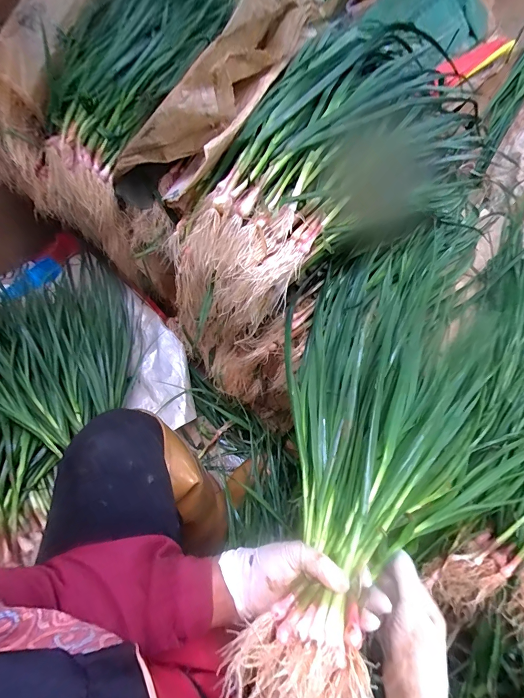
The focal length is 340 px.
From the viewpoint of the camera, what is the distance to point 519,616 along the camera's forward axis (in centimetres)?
45.0

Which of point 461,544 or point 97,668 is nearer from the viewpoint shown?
point 97,668

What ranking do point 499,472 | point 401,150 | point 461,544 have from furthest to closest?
1. point 401,150
2. point 461,544
3. point 499,472

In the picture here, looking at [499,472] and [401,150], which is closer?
[499,472]

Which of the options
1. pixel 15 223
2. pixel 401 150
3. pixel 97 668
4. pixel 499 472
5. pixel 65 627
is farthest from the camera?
pixel 15 223

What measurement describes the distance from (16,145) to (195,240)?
47.6cm

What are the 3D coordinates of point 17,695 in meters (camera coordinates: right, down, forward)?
(-0.130, 0.184, 0.181)

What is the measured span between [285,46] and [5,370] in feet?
2.767

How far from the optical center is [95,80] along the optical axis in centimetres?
64.1

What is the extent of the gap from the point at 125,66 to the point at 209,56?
0.264 metres

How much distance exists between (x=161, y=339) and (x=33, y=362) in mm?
282

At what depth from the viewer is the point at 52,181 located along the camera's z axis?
2.418ft

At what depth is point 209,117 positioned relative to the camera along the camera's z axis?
1.732ft

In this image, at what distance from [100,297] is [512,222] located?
3.327 feet

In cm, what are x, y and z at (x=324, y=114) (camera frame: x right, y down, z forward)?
(9.6, -35.9, 51.9)

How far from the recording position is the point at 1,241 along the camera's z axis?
1117 millimetres

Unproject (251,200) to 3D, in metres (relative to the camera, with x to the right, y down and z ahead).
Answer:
(-0.015, -0.212, 0.483)

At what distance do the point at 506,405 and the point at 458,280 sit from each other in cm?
23.8

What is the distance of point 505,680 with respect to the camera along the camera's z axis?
48.1 cm

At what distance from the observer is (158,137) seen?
21.95 inches

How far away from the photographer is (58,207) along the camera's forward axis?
0.773 metres

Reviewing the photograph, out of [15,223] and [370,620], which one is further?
[15,223]

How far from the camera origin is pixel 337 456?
40.1cm
